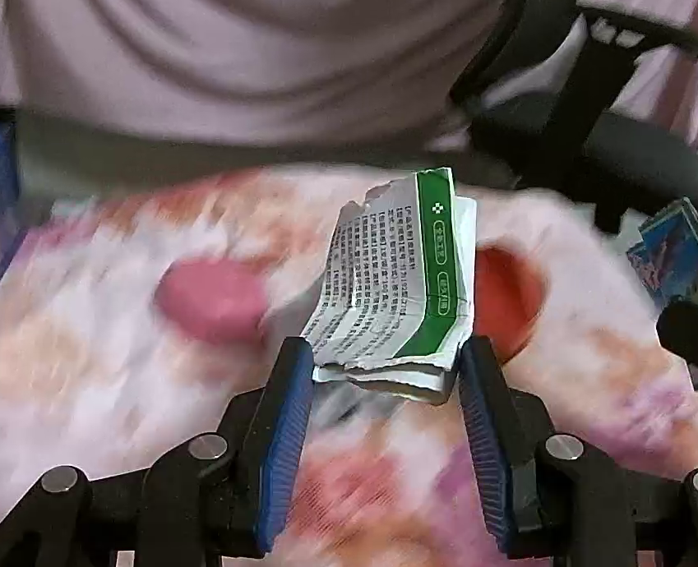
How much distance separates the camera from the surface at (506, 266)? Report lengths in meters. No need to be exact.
0.28

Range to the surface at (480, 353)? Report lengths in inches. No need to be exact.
4

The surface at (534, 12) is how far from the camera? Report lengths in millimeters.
607

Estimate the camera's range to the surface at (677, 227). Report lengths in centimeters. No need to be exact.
15

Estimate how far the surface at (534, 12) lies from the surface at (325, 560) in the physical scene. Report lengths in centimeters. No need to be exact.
71

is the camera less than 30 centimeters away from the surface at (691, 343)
yep

